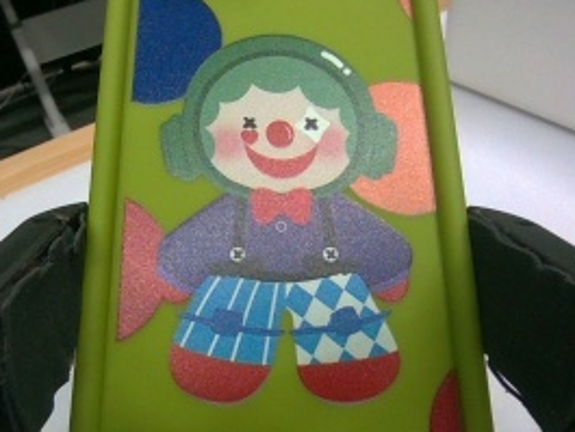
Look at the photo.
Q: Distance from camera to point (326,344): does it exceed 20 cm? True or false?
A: false
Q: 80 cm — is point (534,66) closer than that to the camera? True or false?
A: true
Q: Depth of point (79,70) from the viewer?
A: Approximately 200.2 cm.
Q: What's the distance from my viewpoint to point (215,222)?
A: Close to 8.5 cm.
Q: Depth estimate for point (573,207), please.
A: Somewhere near 30.8 cm.
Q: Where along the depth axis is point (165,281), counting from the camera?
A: That's 8.1 cm.
